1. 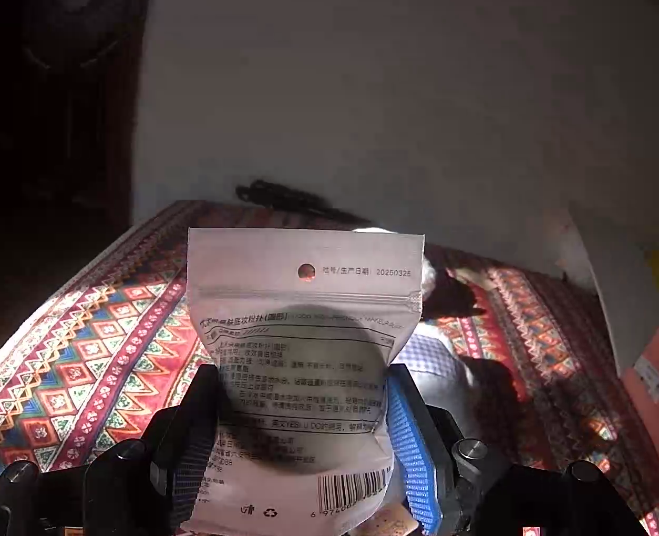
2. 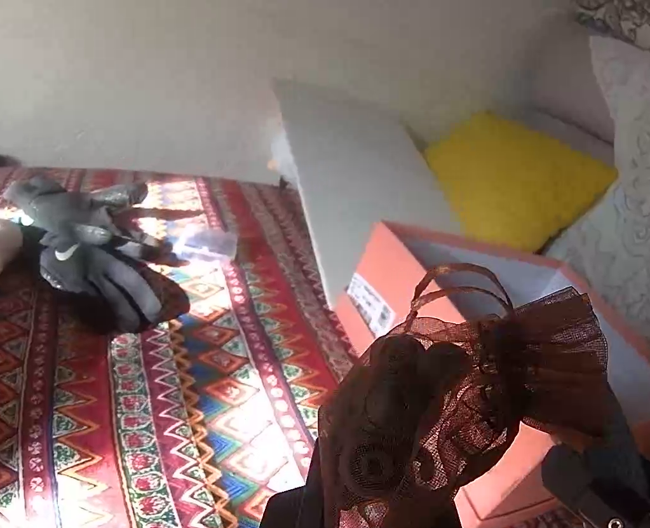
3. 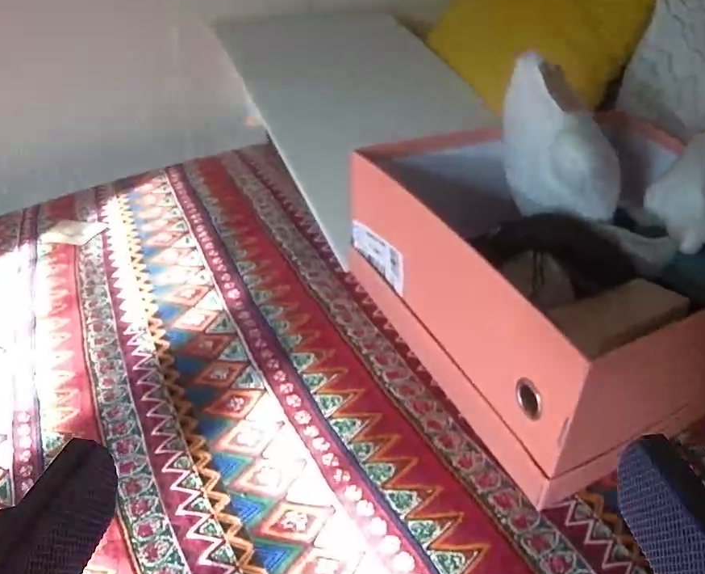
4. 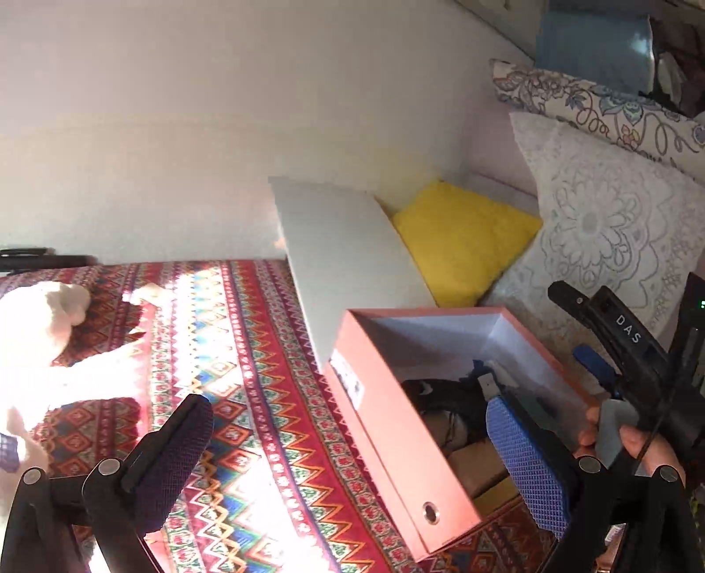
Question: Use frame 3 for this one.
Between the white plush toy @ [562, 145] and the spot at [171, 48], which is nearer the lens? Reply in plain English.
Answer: For the spot at [171, 48] versus the white plush toy @ [562, 145], closer to the camera is the white plush toy @ [562, 145].

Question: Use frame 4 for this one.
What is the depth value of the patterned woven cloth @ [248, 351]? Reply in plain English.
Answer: Relative to the camera, the patterned woven cloth @ [248, 351] sits at a depth of 453 millimeters.

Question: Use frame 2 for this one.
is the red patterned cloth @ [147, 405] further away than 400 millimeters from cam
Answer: Nope

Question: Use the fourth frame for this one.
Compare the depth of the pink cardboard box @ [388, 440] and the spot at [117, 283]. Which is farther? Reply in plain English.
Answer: Between the spot at [117, 283] and the pink cardboard box @ [388, 440], the one that lies farther from the camera is the spot at [117, 283].

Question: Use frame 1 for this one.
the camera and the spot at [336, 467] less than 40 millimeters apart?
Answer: Nope

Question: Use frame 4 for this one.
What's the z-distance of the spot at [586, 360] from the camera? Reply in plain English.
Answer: The spot at [586, 360] has a depth from the camera of 231 millimeters.

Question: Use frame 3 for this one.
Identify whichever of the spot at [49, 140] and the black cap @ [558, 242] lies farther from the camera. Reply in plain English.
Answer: Of the spot at [49, 140] and the black cap @ [558, 242], the more distant from the viewpoint is the spot at [49, 140].

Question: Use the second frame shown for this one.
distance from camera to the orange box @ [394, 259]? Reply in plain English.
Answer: The camera sees the orange box @ [394, 259] at a depth of 424 millimeters.

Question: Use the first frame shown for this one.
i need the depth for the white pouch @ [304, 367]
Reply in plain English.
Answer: The white pouch @ [304, 367] has a depth from the camera of 107 millimeters.

